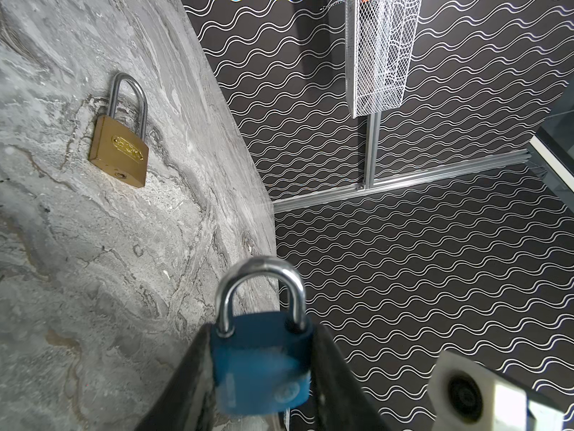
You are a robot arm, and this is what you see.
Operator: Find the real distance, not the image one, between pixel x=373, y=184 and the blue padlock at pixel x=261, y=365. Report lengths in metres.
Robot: Approximately 0.973 metres
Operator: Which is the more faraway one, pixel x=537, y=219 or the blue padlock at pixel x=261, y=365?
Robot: Pixel x=537, y=219
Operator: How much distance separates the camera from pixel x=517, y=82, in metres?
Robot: Approximately 0.715 metres
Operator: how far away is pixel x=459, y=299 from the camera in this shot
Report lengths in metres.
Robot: Approximately 0.761 metres
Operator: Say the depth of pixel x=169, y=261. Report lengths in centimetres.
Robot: Approximately 28.1 centimetres
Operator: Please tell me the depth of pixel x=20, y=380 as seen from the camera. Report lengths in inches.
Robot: Approximately 5.2 inches
